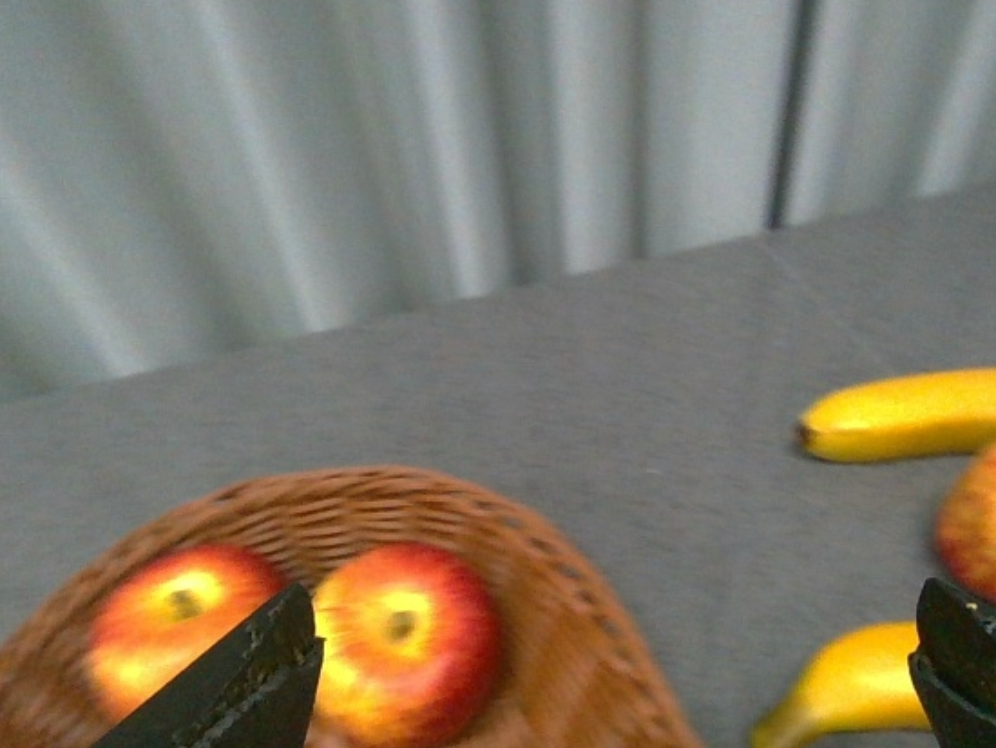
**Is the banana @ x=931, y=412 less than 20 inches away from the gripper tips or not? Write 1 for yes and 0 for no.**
1

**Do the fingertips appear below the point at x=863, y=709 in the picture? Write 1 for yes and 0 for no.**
0.

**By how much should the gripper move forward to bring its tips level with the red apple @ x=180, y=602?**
11.3 centimetres more.

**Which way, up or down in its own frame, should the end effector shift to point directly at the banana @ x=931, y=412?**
For pointing at the banana @ x=931, y=412, the required vertical shift in the gripper's frame is down.

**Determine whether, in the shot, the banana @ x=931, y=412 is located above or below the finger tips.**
In the shot, the banana @ x=931, y=412 is above the finger tips.

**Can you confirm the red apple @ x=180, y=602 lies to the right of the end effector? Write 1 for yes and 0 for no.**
0

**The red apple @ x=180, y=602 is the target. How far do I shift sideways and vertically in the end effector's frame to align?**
You'd move 13.3 centimetres to the left and 10.6 centimetres down.

